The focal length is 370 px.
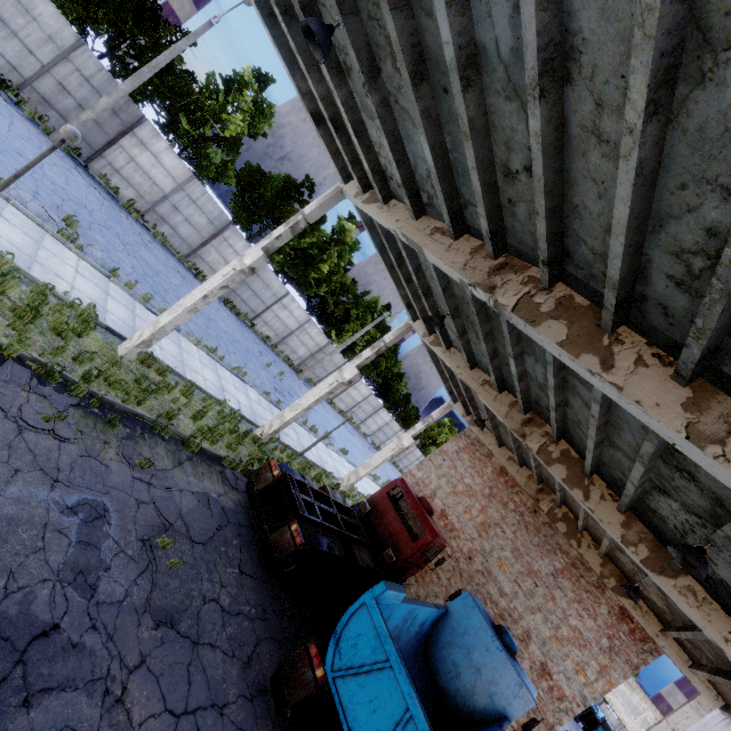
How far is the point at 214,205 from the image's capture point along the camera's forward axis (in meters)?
20.8

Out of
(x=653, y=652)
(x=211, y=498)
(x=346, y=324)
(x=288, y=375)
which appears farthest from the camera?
(x=346, y=324)

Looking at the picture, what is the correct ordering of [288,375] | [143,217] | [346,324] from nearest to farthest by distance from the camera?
[143,217] < [288,375] < [346,324]

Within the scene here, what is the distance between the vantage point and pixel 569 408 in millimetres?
8328

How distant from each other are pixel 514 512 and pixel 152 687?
1475cm

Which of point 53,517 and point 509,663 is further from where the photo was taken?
point 509,663

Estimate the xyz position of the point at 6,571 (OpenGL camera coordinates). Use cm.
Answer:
(-470, -270, -479)

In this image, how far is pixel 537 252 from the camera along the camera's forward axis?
5.55 meters

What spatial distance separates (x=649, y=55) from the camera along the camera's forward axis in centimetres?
241

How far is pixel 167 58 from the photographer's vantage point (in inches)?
617

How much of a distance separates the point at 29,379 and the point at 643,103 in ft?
31.9

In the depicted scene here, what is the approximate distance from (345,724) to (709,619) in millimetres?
7097

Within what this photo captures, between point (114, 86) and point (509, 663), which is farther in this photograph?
point (114, 86)

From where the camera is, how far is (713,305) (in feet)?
10.1

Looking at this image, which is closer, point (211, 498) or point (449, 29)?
point (449, 29)

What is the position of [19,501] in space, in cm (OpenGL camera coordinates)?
(-517, -204, -547)

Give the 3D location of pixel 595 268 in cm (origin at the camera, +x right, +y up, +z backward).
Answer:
(292, 123, -464)

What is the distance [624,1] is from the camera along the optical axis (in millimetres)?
2627

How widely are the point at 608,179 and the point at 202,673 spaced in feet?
30.2

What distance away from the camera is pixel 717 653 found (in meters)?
9.00

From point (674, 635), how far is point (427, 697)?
24.8 ft

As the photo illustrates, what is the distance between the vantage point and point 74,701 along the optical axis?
4551 mm

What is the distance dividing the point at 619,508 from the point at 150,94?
85.0 feet
